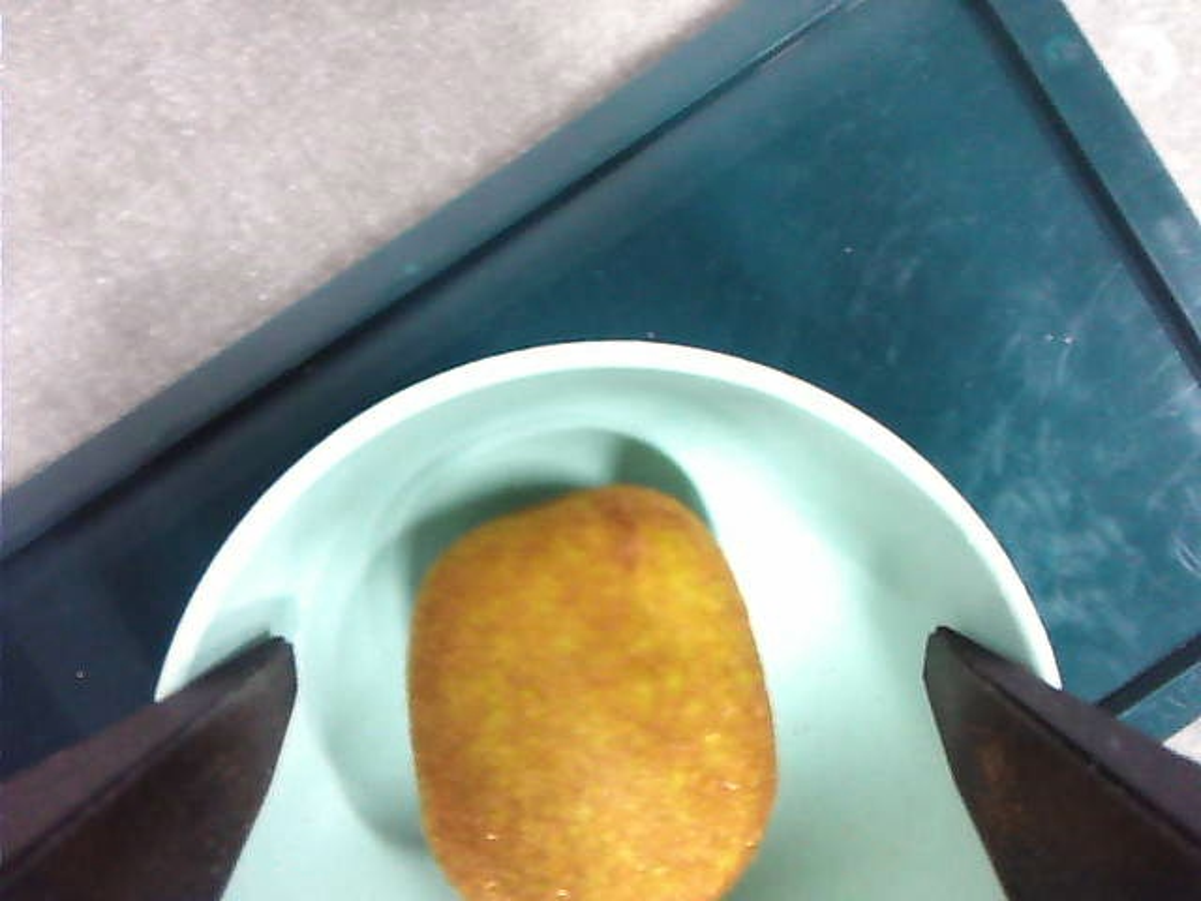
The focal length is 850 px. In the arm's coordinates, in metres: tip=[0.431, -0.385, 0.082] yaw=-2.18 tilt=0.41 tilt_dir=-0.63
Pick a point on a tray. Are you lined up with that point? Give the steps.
Tray: pixel (903, 244)
Spot straight below the gripper: (621, 655)
Gap right in the picture ≈ 0.058 m
Gap up in the picture ≈ 0.073 m
Picture right, in the arm's axes = (cos(yaw), sin(yaw)) = (cos(-2.18), sin(-2.18)) = (-0.572, -0.820)
Picture up, in the arm's axes = (-sin(yaw), cos(yaw)) = (0.820, -0.572)
Move = gap right · picture right + gap up · picture up = 0.058 · (-0.572, -0.820) + 0.073 · (0.820, -0.572) = (0.027, -0.089) m
New position = tip + move = (0.431, -0.385) + (0.027, -0.089) = (0.458, -0.474) m
Distance to move = √(0.027² + (-0.089)²) = 0.093 m
Lined up (within 0.02 m)? 0.093 ≥ 0.02, so no
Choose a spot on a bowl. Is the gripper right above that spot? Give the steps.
Bowl: pixel (845, 507)
Spot straight below the gripper: (621, 655)
Gap right in the picture ≈ 0.039 m
Gap up in the picture ≈ 0.021 m
Picture right, in the arm's axes = (cos(yaw), sin(yaw)) = (cos(-2.18), sin(-2.18)) = (-0.572, -0.820)
Picture up, in the arm's axes = (-sin(yaw), cos(yaw)) = (0.820, -0.572)
Move = gap right · picture right + gap up · picture up = 0.039 · (-0.572, -0.820) + 0.021 · (0.820, -0.572) = (-0.005, -0.044) m
New position = tip + move = (0.431, -0.385) + (-0.005, -0.044) = (0.426, -0.429) m
Distance to move = √((-0.005)² + (-0.044)²) = 0.044 m
Lined up (within 0.02 m)? 0.044 ≥ 0.02, so no
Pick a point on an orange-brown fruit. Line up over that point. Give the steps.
Orange-brown fruit: pixel (590, 704)
Spot straight below the gripper: (621, 655)
Gap right in the picture ≈ -0.005 m
Gap up in the picture ≈ -0.006 m
Picture right, in the arm's axes = (cos(yaw), sin(yaw)) = (cos(-2.18), sin(-2.18)) = (-0.572, -0.820)
Picture up, in the arm's axes = (-sin(yaw), cos(yaw)) = (0.820, -0.572)
Move = gap right · picture right + gap up · picture up = -0.005 · (-0.572, -0.820) + (-0.006) · (0.820, -0.572) = (-0.002, 0.008) m
New position = tip + move = (0.431, -0.385) + (-0.002, 0.008) = (0.429, -0.377) m
Distance to move = √((-0.002)² + 0.008²) = 0.008 m
Lined up before the move (within 0.02 m)? 0.008 < 0.02, so yes
